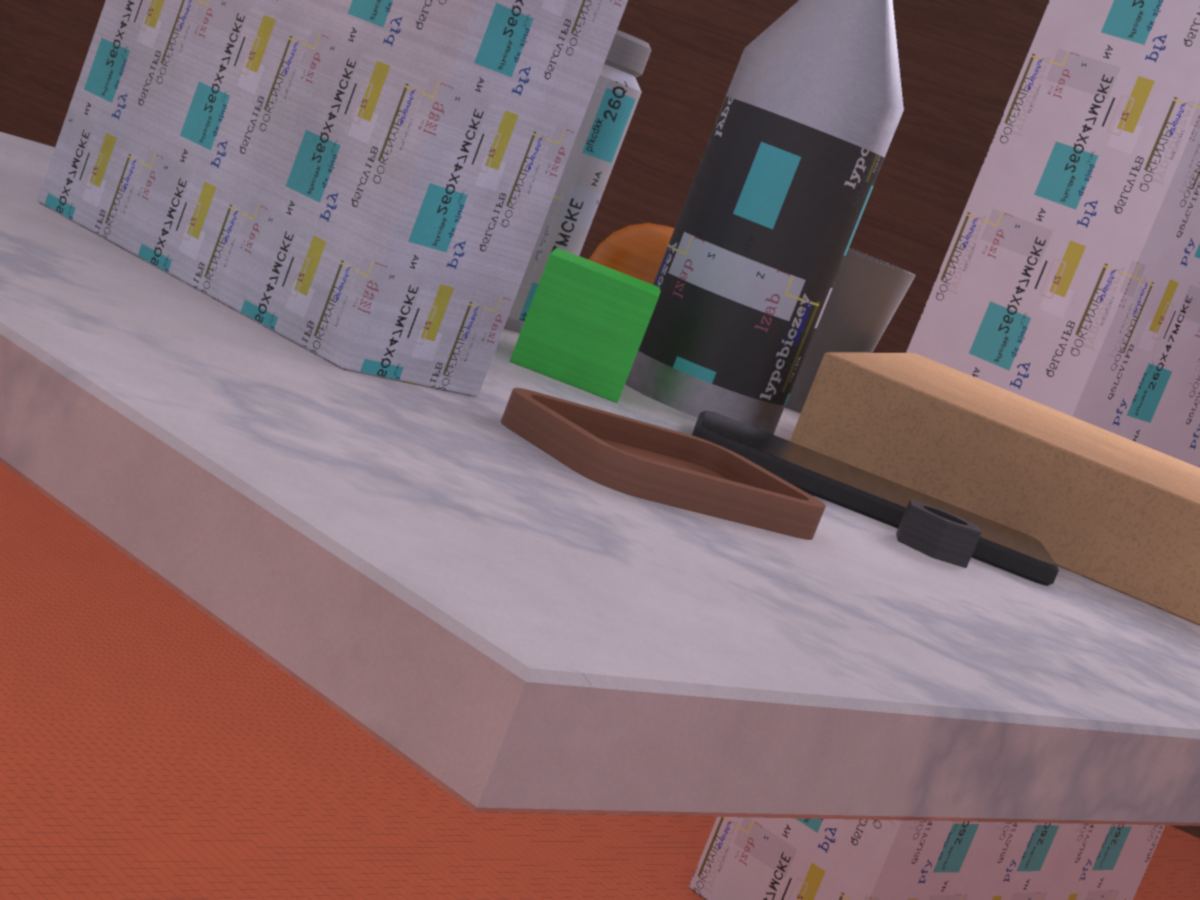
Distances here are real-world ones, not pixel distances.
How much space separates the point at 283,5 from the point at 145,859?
4.545 ft

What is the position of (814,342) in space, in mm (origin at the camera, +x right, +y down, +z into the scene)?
(102, -51, 1052)

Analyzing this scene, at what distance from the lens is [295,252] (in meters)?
0.687

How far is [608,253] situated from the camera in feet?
3.289

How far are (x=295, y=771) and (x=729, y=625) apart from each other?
1.863m

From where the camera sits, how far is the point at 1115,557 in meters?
0.856

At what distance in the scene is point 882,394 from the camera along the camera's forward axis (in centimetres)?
87.9

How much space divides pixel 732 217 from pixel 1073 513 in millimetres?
178

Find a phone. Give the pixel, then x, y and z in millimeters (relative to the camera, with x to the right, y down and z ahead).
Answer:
[871,493], at (98, 16, 794)

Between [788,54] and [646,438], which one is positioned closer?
[646,438]

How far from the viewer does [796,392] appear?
1059 mm

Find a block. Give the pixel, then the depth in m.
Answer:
(585, 324), 0.834 m

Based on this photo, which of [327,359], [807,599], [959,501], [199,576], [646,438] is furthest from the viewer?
[959,501]

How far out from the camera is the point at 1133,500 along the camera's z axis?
0.853 metres

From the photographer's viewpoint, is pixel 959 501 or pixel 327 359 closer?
pixel 327 359

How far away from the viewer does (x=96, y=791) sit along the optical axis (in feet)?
6.782

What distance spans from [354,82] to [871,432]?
0.959 feet

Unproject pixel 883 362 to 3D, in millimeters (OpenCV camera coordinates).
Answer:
(123, -38, 955)

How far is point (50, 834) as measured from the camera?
1.933 meters
